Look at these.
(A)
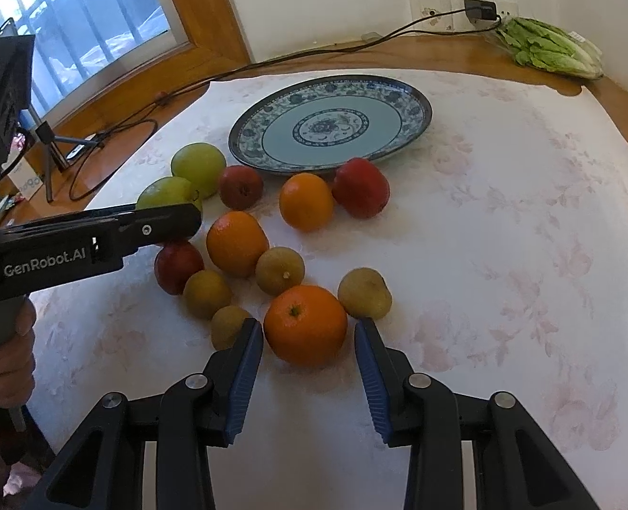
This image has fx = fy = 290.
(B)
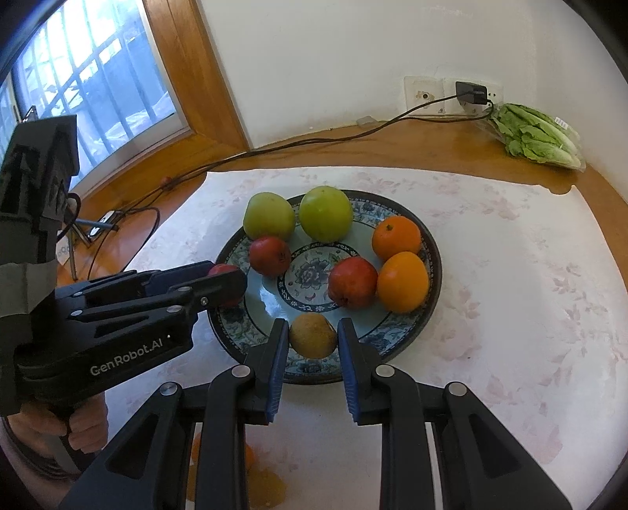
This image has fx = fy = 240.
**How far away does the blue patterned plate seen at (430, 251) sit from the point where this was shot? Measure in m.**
0.158 m

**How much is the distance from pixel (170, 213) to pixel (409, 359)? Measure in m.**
0.400 m

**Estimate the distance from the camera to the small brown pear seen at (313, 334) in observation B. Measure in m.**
0.112 m

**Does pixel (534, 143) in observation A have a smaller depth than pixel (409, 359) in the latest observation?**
No

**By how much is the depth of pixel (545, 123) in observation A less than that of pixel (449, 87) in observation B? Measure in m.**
0.148 m

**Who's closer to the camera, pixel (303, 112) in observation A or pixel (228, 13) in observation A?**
Pixel (303, 112) in observation A

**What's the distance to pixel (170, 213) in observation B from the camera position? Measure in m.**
0.351 m

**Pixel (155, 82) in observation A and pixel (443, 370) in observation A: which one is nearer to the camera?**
Pixel (443, 370) in observation A

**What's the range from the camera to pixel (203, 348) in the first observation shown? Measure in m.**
0.145 m

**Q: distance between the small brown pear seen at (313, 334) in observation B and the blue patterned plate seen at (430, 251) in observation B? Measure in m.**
0.103 m

